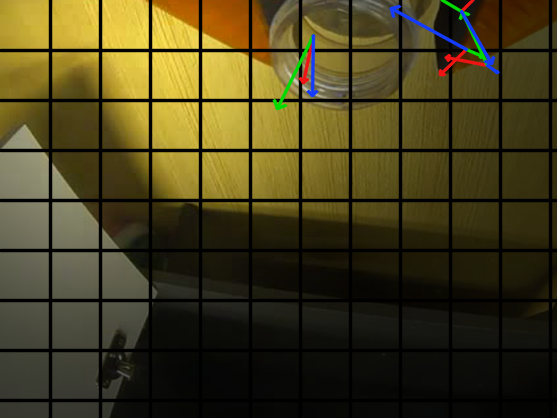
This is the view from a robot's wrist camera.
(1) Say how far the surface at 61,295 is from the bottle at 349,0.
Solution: Roughly 289 millimeters
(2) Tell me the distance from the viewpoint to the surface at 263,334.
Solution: Roughly 428 millimeters
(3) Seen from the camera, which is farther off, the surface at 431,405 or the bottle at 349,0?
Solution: The surface at 431,405
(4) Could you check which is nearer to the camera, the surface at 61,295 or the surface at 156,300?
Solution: The surface at 61,295
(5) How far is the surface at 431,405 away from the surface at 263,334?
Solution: Roughly 270 millimeters
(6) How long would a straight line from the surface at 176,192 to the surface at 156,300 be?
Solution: Roughly 136 millimeters
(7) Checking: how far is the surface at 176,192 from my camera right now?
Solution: Roughly 469 millimeters
